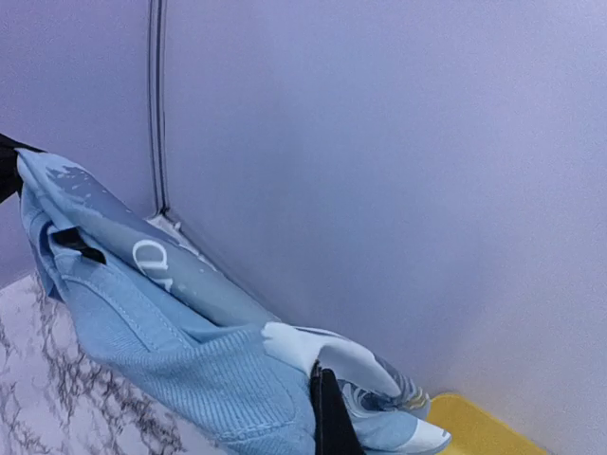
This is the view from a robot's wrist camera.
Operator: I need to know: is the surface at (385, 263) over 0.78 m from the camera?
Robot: No.
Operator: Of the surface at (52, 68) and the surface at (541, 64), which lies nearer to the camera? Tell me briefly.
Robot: Looks like the surface at (541, 64).
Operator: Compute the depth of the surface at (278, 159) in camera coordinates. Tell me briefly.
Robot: The camera is 0.483 m from the surface at (278, 159).
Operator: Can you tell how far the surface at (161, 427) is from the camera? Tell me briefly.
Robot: About 0.398 m from the camera.
